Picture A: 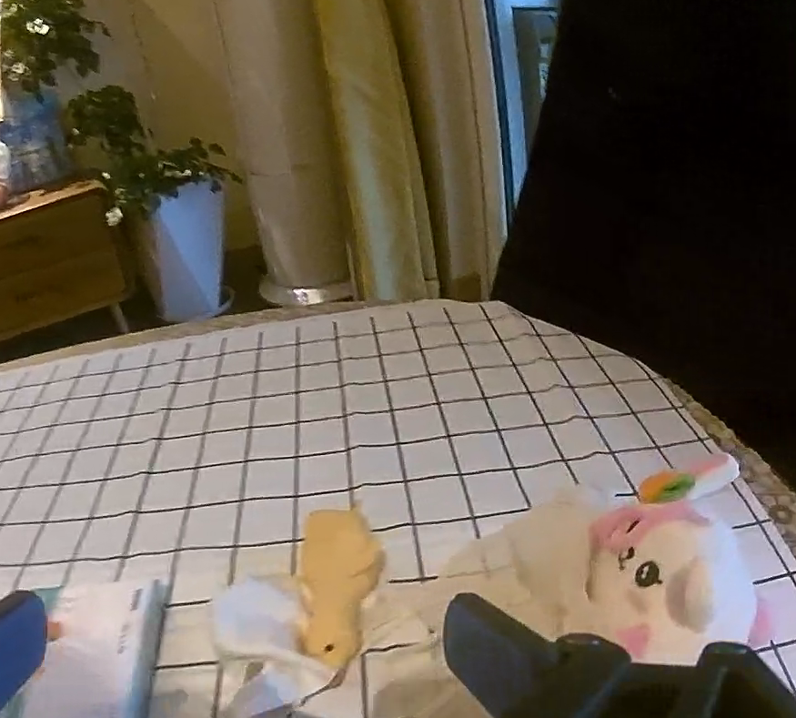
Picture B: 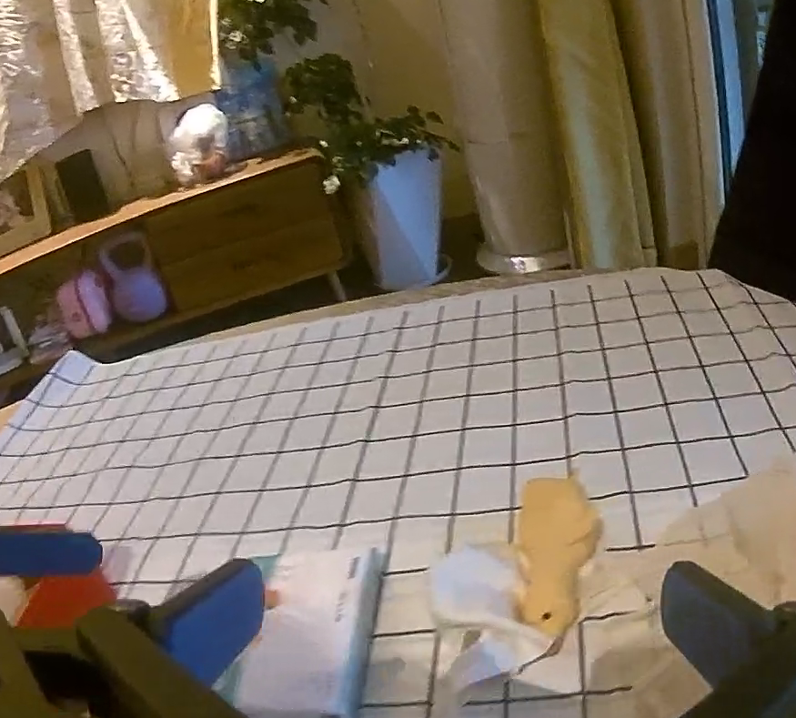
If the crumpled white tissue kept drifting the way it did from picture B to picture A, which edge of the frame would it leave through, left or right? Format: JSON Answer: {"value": "left"}
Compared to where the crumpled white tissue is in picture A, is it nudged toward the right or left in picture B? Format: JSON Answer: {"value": "right"}
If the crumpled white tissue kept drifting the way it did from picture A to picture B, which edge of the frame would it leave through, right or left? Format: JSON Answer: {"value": "right"}
